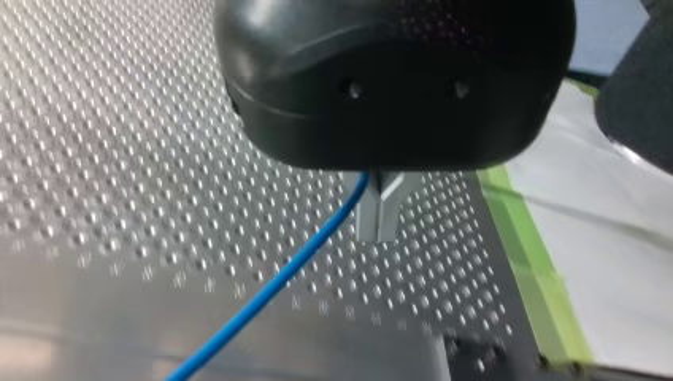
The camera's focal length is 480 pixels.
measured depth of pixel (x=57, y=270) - 11.8in
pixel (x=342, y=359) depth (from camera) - 12.4in
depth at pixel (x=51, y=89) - 16.7in
